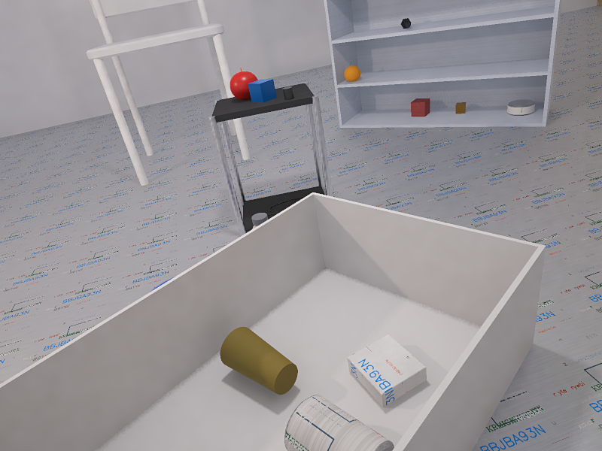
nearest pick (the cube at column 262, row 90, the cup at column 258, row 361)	The cup
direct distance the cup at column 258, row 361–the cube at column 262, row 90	0.60 meters
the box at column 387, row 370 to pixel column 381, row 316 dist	0.14 meters
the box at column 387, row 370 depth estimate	0.58 meters
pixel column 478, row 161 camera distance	1.20 meters
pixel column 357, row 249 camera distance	0.77 meters
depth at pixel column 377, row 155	1.38 meters
